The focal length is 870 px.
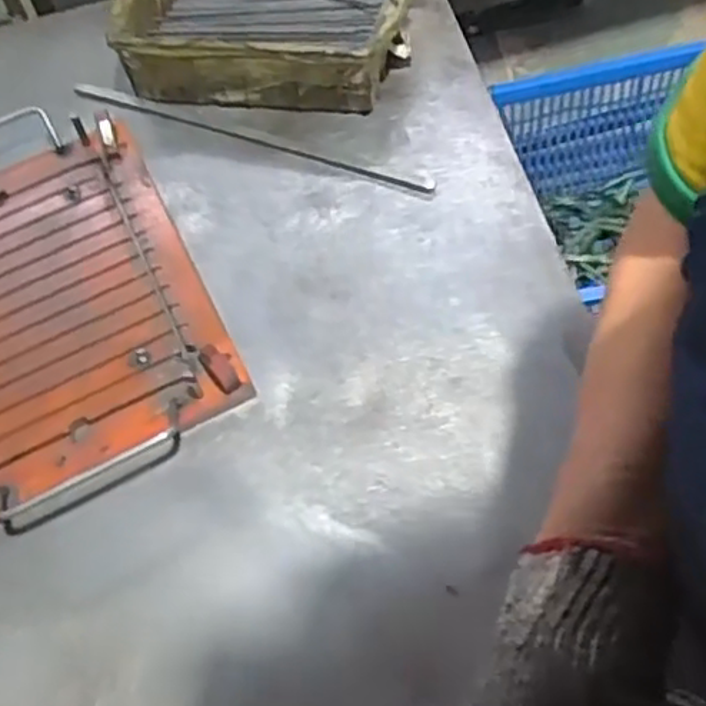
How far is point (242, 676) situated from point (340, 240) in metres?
0.33

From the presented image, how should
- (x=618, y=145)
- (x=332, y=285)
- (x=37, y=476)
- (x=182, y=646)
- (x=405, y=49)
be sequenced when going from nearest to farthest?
1. (x=182, y=646)
2. (x=37, y=476)
3. (x=332, y=285)
4. (x=405, y=49)
5. (x=618, y=145)

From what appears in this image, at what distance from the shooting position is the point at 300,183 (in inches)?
28.57

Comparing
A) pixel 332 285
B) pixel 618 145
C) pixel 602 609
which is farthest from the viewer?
pixel 618 145

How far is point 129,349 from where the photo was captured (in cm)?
65.1

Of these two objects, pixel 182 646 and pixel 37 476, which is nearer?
pixel 182 646

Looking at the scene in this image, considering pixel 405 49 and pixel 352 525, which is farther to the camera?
pixel 405 49

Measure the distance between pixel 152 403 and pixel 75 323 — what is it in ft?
0.35

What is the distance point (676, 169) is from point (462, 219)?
1.139ft

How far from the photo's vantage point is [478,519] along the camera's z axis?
1.871 feet

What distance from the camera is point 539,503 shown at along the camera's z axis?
0.57 meters

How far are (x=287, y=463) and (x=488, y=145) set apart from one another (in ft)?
1.05

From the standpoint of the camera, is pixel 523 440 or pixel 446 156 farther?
pixel 446 156

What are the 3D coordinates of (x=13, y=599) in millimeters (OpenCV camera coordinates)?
(-216, 156, 568)

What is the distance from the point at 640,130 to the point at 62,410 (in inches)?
46.09

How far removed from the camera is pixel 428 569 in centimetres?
55.7

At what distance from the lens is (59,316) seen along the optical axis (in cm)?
67.8

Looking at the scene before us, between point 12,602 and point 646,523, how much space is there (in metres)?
0.41

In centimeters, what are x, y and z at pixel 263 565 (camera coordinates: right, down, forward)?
(-5.7, 13.4, 57.0)

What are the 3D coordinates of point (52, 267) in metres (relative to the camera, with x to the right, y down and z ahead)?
(-0.245, -0.069, 0.702)

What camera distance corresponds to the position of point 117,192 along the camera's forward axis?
72.5 centimetres

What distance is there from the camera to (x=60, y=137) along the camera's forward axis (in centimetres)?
75.9

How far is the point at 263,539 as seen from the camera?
1.898 ft
